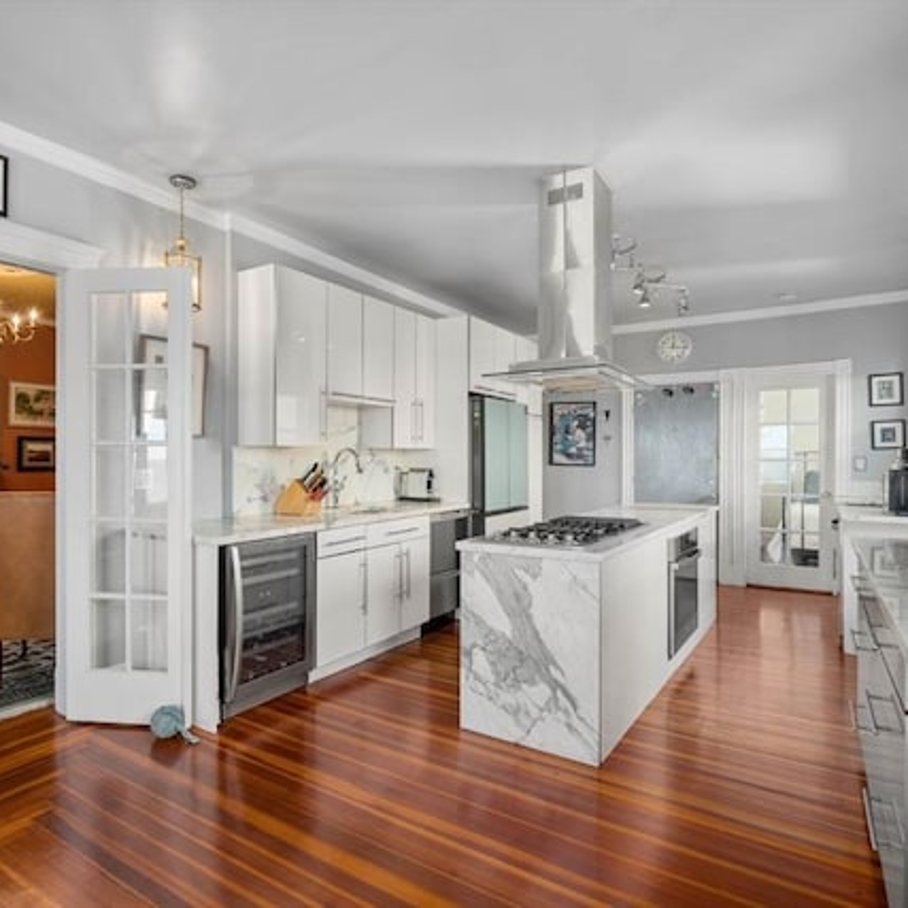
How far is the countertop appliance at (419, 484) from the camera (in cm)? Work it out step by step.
Endpoints: (394, 484), (434, 484)
Physical size ≈ 31.2 cm
Size in pixels = 434 − 394 = 40 px
Focal length ≈ 670 px
Depth = focal length × physical size ÷ size in pixels = 670 × 31.2 ÷ 40 = 522.6 cm
